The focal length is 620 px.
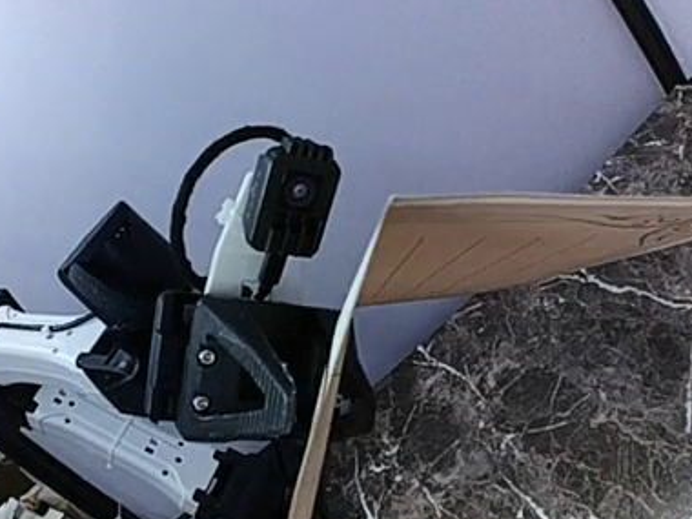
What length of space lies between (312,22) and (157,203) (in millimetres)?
273

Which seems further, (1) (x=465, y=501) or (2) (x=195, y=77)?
(2) (x=195, y=77)

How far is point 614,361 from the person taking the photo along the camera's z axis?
546mm

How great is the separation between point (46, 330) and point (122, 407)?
112 millimetres

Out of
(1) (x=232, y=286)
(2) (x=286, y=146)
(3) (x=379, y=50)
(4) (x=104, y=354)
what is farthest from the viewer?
(3) (x=379, y=50)

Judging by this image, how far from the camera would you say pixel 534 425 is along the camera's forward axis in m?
0.56

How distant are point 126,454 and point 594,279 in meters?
0.51

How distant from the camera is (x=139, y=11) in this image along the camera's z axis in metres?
0.62

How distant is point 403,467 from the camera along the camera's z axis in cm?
63.9

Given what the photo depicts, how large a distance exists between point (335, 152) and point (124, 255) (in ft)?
1.40

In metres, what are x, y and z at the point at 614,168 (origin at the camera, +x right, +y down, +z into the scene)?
(0.344, -0.113, 0.743)

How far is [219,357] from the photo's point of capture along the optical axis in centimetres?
27.0

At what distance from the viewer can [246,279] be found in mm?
304

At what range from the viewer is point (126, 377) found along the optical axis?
0.39 meters

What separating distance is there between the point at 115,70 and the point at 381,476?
0.53 meters

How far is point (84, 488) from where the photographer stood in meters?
0.78

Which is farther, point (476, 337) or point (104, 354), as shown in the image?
point (476, 337)

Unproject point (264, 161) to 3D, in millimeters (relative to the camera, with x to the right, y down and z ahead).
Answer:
(-37, -45, 282)

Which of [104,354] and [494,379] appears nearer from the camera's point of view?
[104,354]

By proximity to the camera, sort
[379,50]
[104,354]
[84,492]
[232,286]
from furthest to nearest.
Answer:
[84,492]
[379,50]
[104,354]
[232,286]

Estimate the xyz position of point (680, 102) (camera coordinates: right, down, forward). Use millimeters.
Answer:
(447, -202, 734)

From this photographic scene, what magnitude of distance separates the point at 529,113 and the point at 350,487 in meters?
0.51

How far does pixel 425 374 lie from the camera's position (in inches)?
28.69
